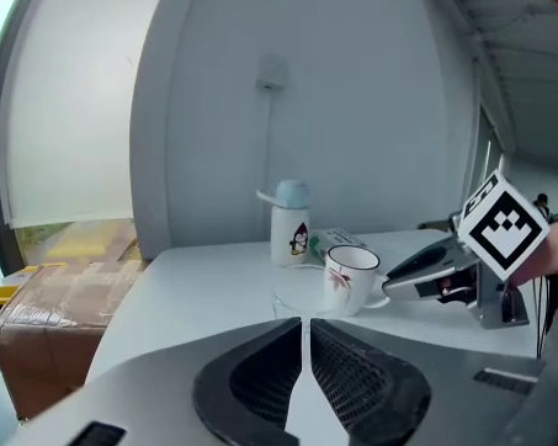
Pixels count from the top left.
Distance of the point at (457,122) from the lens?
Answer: 35.4in
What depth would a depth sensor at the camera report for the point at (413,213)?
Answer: 35.9in
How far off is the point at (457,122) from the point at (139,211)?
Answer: 72.9in
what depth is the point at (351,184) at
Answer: 26.7in
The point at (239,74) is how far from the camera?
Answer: 17.5in
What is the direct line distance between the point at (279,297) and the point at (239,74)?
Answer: 22.4in
